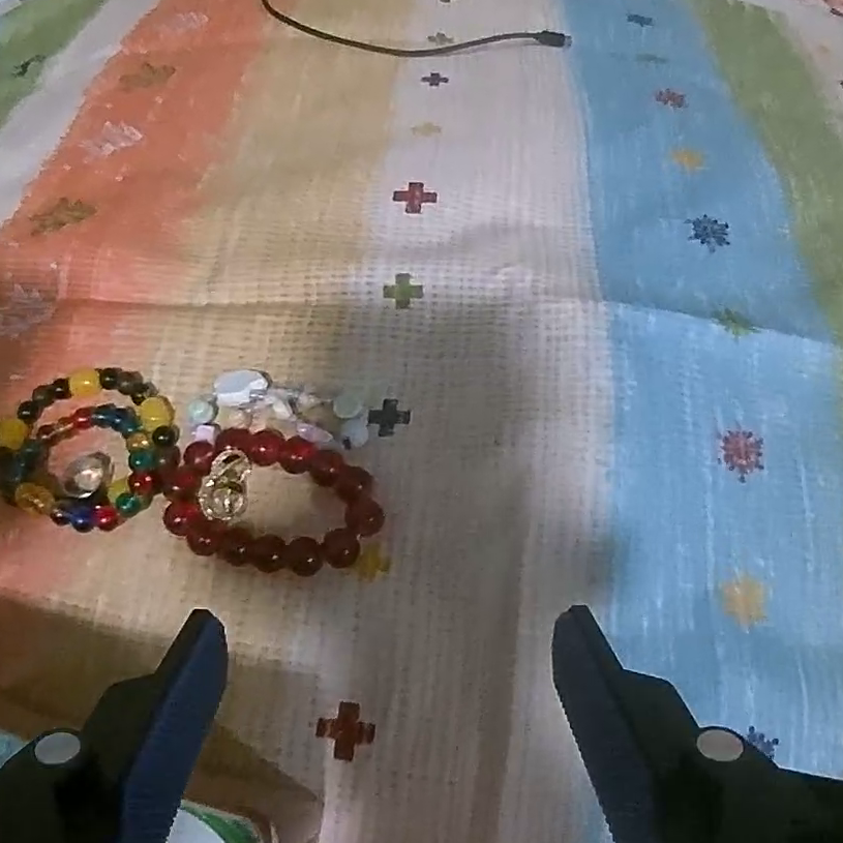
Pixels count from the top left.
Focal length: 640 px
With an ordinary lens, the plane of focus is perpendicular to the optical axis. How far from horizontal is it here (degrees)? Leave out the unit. 27
